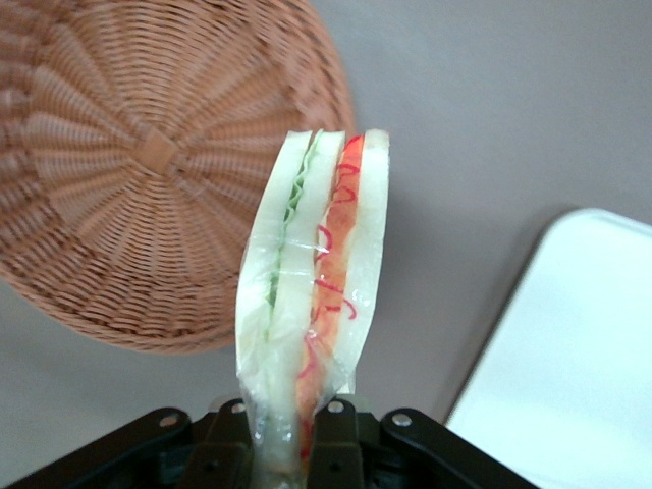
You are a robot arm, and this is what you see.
What's the depth to the sandwich at [314, 295], in metres? Round it. Number only. 0.14
depth of the reddish-brown wicker basket at [122, 172]
Answer in metres. Round it. Number only. 0.30
What's the z-distance of the spot at [552, 88] from the camera, in metres? Round it. Number only. 0.28
Which sits in front relative to the camera, the spot at [284, 431] or the spot at [560, 25]? spot at [284, 431]
